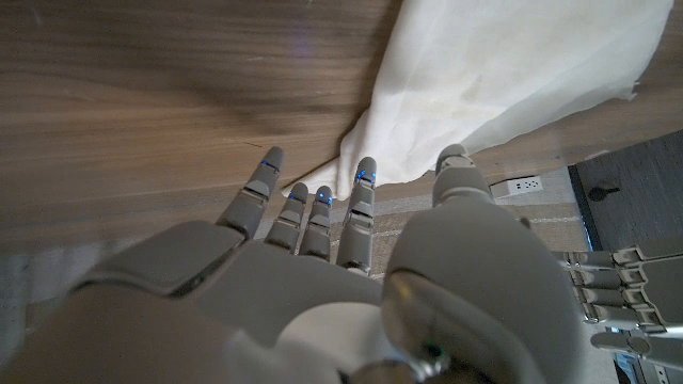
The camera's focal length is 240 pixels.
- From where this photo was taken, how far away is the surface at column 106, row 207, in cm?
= 32.9
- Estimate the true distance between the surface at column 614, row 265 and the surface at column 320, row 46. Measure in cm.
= 38.3
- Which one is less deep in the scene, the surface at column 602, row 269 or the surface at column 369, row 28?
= surface at column 369, row 28
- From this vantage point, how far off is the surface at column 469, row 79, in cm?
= 15.1
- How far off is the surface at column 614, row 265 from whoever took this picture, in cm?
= 27.4
